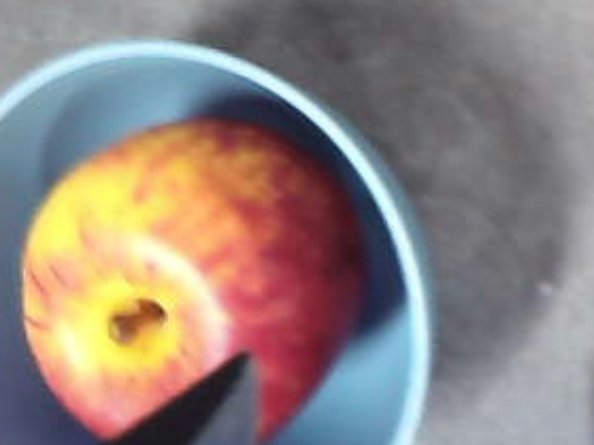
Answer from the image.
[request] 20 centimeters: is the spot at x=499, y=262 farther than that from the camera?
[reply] Yep
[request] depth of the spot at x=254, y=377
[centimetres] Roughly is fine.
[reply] ~13 centimeters
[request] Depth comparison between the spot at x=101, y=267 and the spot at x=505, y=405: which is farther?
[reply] The spot at x=505, y=405
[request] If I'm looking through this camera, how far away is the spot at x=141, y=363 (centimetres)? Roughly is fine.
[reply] ~21 centimeters
